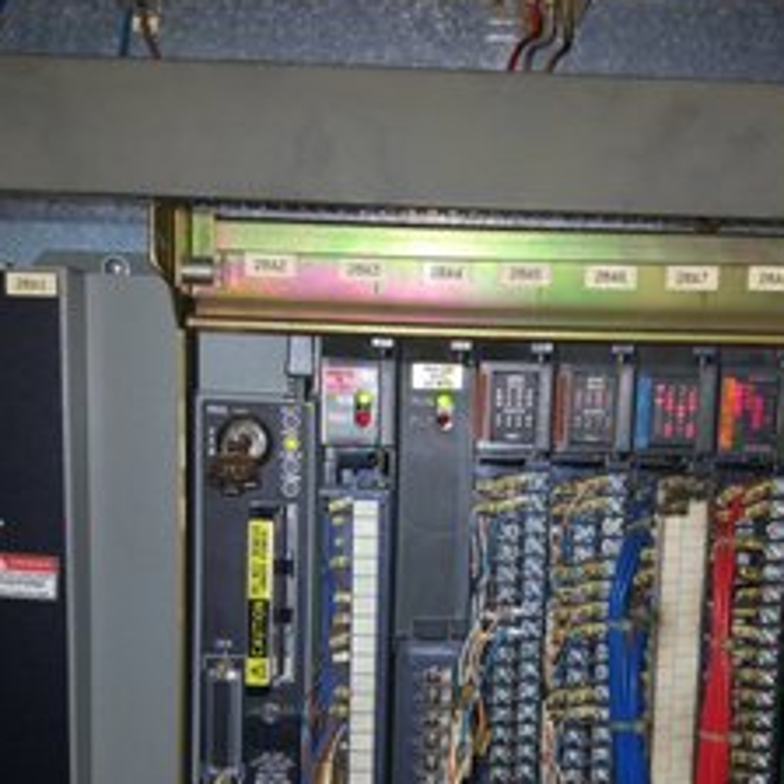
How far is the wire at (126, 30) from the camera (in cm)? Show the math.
Edge pixels: (129, 7), (122, 58)
Real span: about 2.4 cm
Span in the image = sqrt((129 - 122)^2 + (58 - 7)^2) = 51 px
Focal length: about 1130 px
Distance = focal length * real span / span in the image = 1130 * 2.4 / 51 = 53.2 cm
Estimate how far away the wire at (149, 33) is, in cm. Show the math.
Edge pixels: (142, 0), (149, 57)
Real span: about 2.7 cm
Span in the image = sqrt((149 - 142)^2 + (57 - 0)^2) = 57 px
Distance = focal length * real span / span in the image = 1130 * 2.7 / 57 = 53.5 cm
